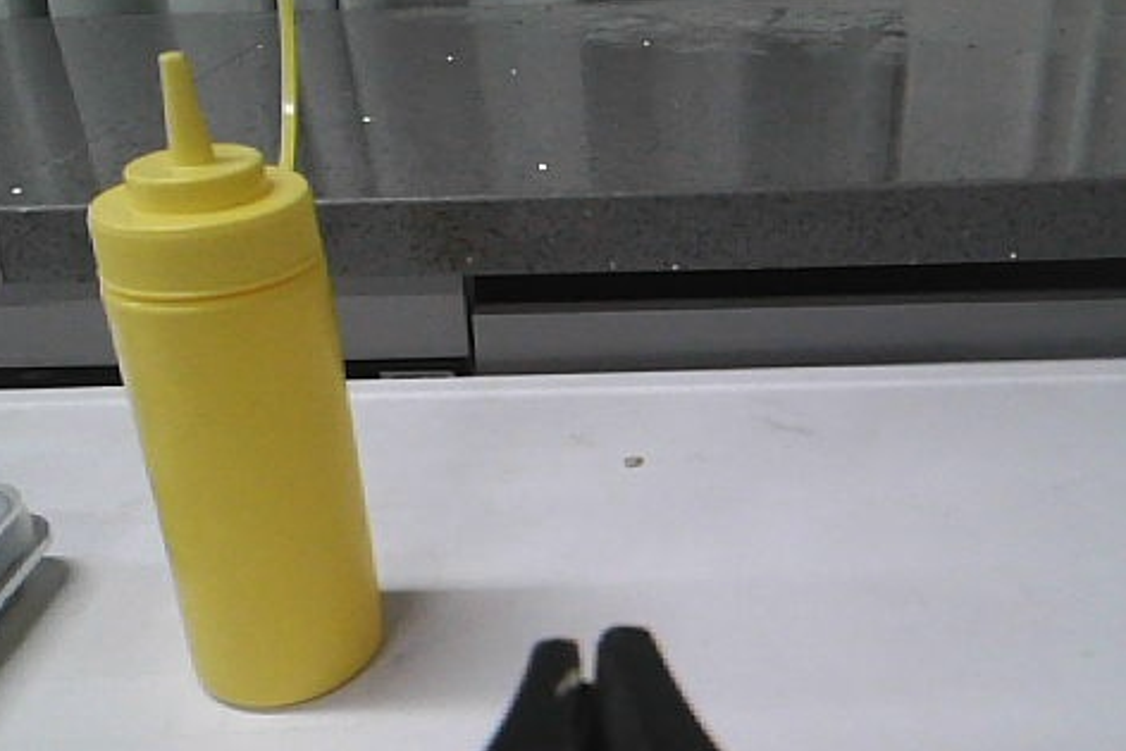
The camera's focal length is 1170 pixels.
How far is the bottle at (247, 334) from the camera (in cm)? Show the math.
True size ≈ 6.2 cm
Edge pixels: (115, 351), (338, 324)
Size in pixels = sqrt((338 - 115)^2 + (351 - 324)^2) = 225 px
Distance from the camera = focal length * true size / size in pixels = 1170 * 6.2 / 225 = 32.2 cm
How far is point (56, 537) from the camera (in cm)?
48.1
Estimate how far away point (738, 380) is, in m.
0.582
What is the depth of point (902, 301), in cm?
59.1
